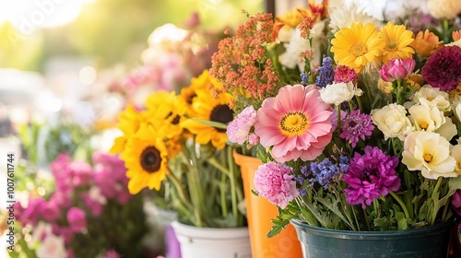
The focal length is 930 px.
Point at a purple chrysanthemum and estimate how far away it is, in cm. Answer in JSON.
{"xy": [371, 177], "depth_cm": 116.0}
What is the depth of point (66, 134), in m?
2.20
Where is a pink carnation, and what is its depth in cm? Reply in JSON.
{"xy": [276, 183], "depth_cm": 118.9}
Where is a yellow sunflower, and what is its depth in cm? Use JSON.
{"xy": [211, 114], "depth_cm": 147.2}
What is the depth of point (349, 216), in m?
1.20
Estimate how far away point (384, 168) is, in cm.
116.0
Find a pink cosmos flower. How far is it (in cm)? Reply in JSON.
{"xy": [294, 123], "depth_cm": 119.5}
